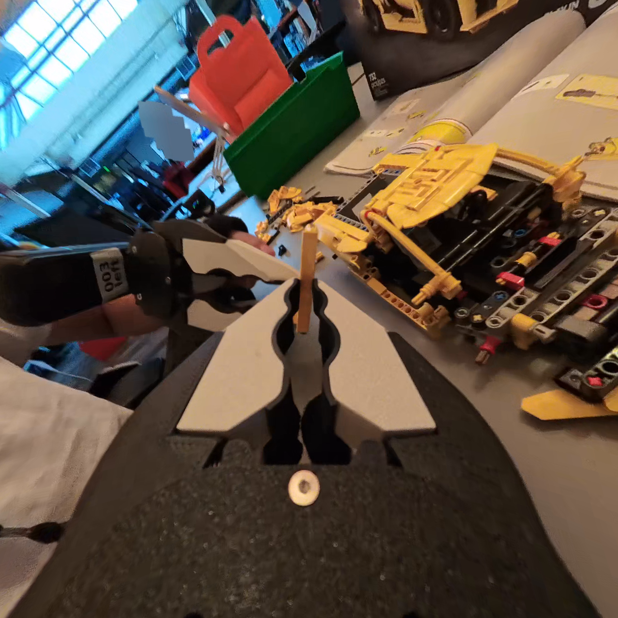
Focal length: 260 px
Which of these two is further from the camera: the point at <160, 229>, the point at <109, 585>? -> the point at <160, 229>
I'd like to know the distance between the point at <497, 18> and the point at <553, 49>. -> 120 mm
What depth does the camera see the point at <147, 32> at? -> 4664 mm
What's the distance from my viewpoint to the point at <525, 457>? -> 117 mm
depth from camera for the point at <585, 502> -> 101 mm
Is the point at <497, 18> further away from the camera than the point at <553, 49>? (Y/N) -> Y
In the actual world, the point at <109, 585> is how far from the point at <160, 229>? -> 213 mm
